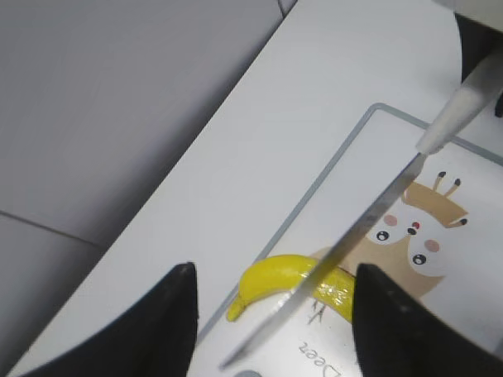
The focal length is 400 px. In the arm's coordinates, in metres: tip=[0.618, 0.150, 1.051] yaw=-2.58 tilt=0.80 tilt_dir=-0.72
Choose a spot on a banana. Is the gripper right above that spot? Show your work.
Banana: at (275, 274)
Spot straight below the gripper: (356, 340)
Offset right in the picture ≈ -0.067 m
Offset up in the picture ≈ 0.054 m
Picture right, in the arm's axes = (cos(yaw), sin(yaw)) = (cos(-2.58), sin(-2.58)) = (-0.846, -0.533)
Picture up, in the arm's axes = (-sin(yaw), cos(yaw)) = (0.533, -0.846)
Move = offset right * picture right + offset up * picture up = -0.067 * (-0.846, -0.533) + 0.054 * (0.533, -0.846) = (0.085, -0.010) m
New position = tip + move = (0.618, 0.150) + (0.085, -0.010) = (0.703, 0.140) m
Length of the move = sqrt(0.085^2 + (-0.010)^2) = 0.086 m
Lined up (within 0.02 m)? 0.086 >= 0.02, so no
